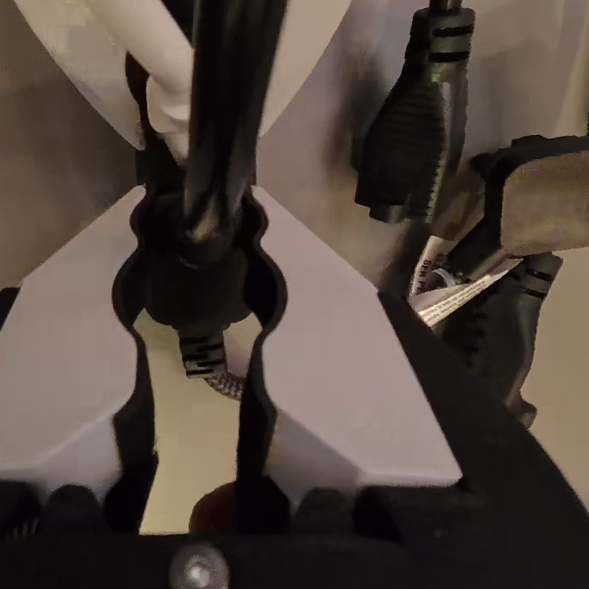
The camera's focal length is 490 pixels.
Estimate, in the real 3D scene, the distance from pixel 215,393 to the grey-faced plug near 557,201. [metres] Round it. approximately 0.13 m
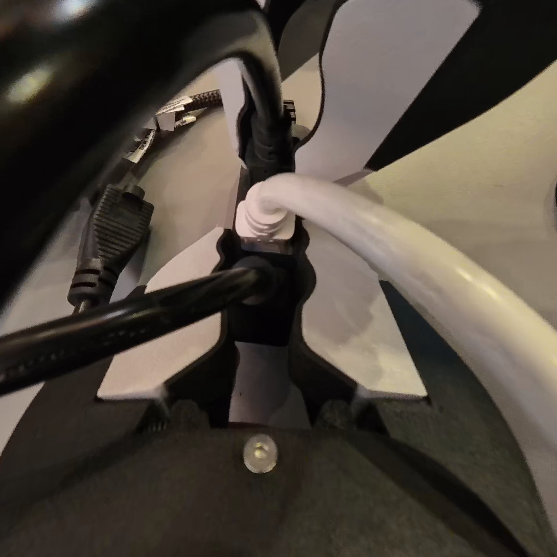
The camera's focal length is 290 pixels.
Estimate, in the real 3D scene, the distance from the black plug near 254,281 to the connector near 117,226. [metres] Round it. approximately 0.11 m
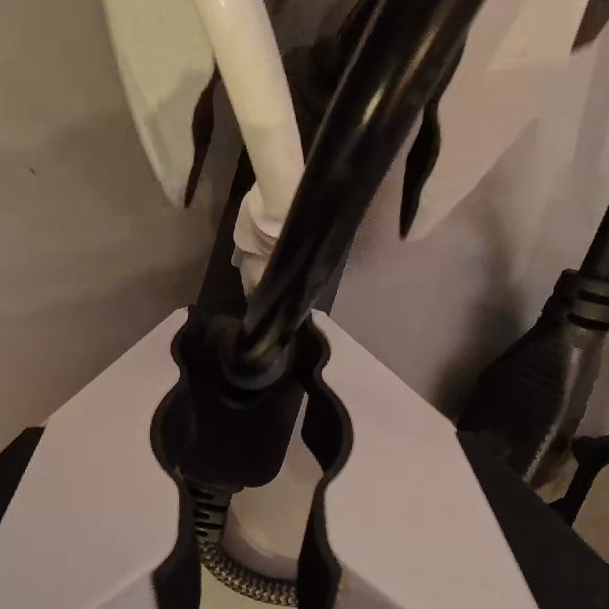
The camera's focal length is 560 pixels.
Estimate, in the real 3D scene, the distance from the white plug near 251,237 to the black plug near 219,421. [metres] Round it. approximately 0.05 m
